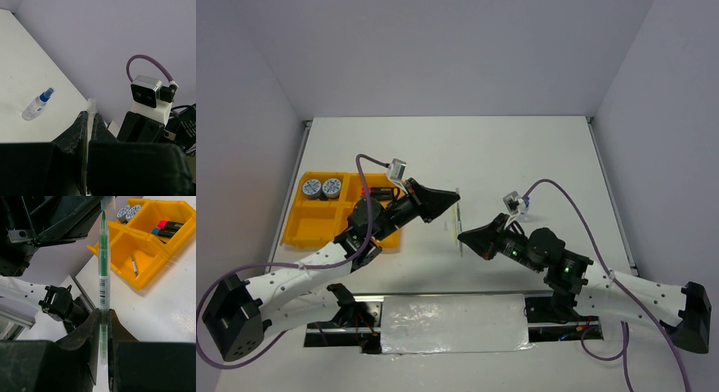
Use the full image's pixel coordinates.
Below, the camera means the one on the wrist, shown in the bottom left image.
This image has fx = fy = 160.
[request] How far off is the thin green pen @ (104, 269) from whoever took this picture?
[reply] 12.2 cm.
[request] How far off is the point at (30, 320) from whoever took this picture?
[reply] 79.3 cm.
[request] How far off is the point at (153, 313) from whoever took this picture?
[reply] 37.2 cm.
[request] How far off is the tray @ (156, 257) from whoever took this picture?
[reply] 39.3 cm.
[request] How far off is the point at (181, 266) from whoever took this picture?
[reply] 38.0 cm.
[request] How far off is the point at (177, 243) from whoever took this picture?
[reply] 38.1 cm.
